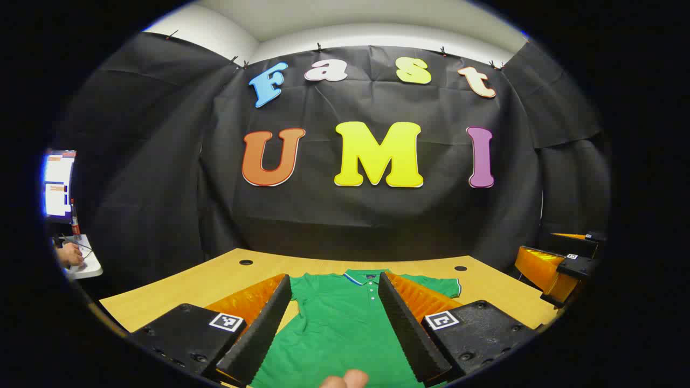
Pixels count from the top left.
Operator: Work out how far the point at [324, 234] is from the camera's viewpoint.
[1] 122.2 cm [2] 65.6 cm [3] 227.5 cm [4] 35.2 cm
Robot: [2] 65.6 cm
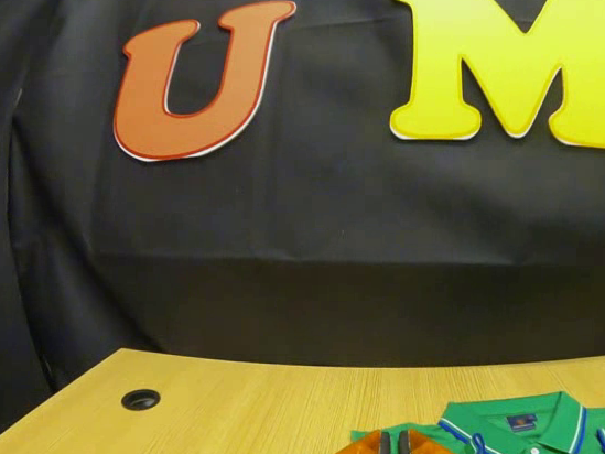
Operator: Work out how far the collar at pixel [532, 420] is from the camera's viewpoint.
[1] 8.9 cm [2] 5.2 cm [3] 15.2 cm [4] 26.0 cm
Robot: [4] 26.0 cm
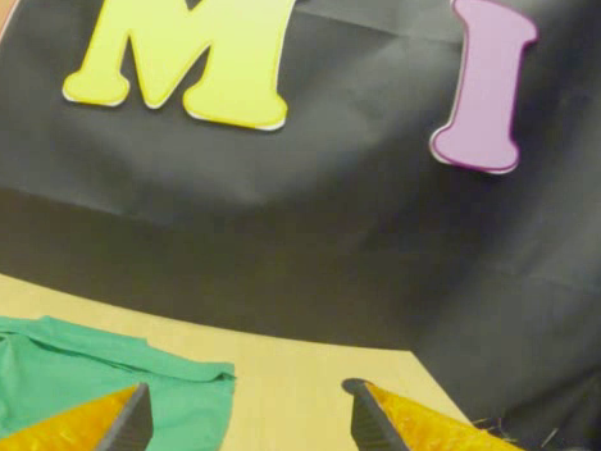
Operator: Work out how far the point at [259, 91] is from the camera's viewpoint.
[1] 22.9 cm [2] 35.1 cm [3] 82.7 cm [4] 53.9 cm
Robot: [4] 53.9 cm
